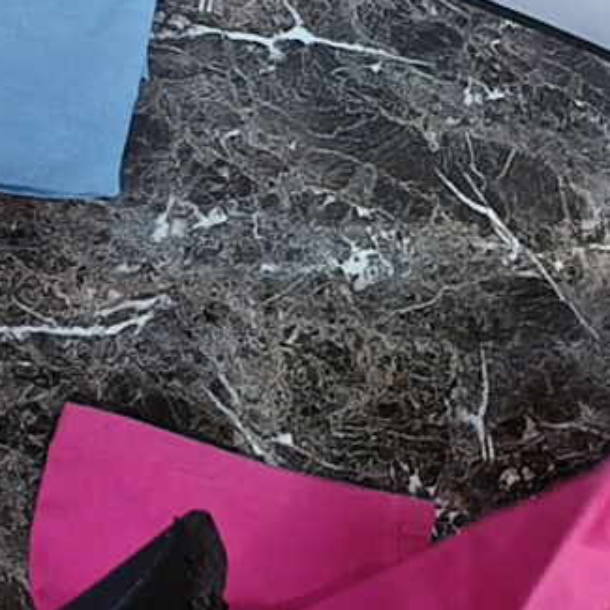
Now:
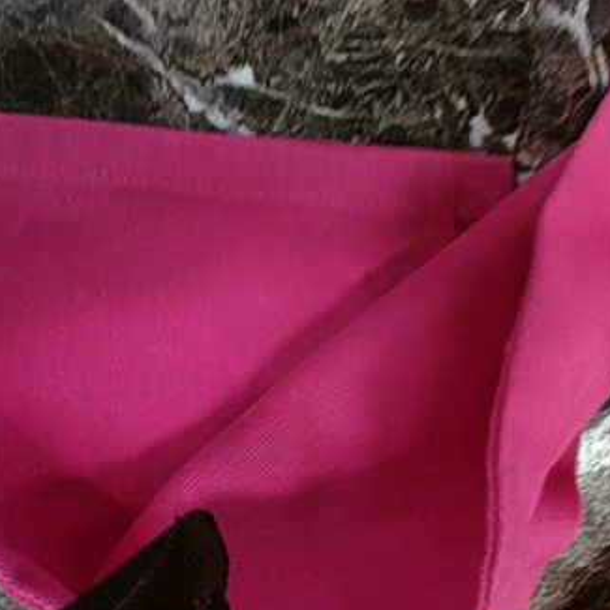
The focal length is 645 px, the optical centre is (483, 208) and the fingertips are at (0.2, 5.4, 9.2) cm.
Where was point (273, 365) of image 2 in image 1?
[287, 604]
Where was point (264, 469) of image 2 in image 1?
out of view
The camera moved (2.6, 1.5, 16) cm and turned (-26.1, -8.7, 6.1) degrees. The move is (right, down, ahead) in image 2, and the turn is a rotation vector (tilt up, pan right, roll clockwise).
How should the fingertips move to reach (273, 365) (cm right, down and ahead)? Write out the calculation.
Match in image 1: (287, 604)
Lens distortion: too large to triangulate
Depth ~ 17.5 cm
Right of the camera ~ -6.0 cm
Down from the camera ~ 4.5 cm
Offset = (right, down, depth) - fingertips = (-6.0, 4.5, 17.5) - (0.2, 5.4, 9.2) = (-6.2, -0.9, 8.3) cm
Would closing now pinch that exact spot? no
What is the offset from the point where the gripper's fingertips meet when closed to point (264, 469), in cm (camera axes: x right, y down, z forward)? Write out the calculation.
Match in image 1: out of view, so can't triangulate
Depth ~ 15.9 cm
Right of the camera ~ -6.0 cm
Down from the camera ~ 7.1 cm
Offset = (right, down, depth) - fingertips = (-6.0, 7.1, 15.9) - (0.2, 5.4, 9.2) = (-6.2, 1.7, 6.7) cm
Would closing now pinch that exact spot? no
